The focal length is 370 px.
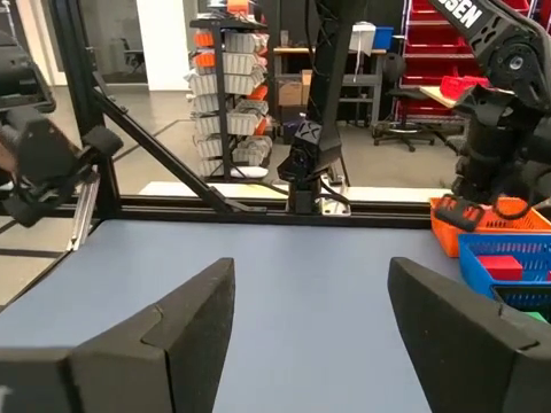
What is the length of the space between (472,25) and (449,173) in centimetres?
298.5

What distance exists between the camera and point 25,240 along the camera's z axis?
92.10 inches

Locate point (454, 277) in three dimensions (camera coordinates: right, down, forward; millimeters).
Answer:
(246, 97, 510)

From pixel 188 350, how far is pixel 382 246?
21.65 inches

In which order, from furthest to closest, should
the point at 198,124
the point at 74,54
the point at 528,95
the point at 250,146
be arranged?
the point at 250,146 → the point at 198,124 → the point at 74,54 → the point at 528,95

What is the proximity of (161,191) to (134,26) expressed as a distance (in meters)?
4.631

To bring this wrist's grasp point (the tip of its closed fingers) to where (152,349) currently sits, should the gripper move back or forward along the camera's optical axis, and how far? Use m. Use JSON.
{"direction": "back", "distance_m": 0.052}

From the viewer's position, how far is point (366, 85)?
3.956m

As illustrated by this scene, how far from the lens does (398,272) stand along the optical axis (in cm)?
9.9

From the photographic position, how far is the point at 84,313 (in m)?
0.451

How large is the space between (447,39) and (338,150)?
378.1cm

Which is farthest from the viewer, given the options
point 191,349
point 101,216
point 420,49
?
point 420,49

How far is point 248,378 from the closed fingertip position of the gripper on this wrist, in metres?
0.300

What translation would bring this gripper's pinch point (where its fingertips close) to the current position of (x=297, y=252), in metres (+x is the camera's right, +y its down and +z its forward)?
(0.024, 0.052, 0.461)

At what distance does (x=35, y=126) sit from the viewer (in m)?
0.358

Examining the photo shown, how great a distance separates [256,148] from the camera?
3.128 meters

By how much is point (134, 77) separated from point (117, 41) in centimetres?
45.4

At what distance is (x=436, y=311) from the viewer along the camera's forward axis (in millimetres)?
80

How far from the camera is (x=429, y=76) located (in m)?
3.855

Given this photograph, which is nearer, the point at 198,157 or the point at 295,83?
the point at 198,157

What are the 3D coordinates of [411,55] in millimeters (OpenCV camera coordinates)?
(1375, -1526, 3745)

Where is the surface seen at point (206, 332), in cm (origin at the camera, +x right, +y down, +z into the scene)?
(-1.4, 2.6, 7.6)

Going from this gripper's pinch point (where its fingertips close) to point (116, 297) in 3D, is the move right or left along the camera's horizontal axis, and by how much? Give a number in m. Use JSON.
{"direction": "left", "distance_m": 0.217}

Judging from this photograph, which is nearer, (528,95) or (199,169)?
(528,95)

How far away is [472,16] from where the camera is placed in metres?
0.402

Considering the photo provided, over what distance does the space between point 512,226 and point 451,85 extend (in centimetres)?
197.6

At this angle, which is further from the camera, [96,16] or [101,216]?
[96,16]
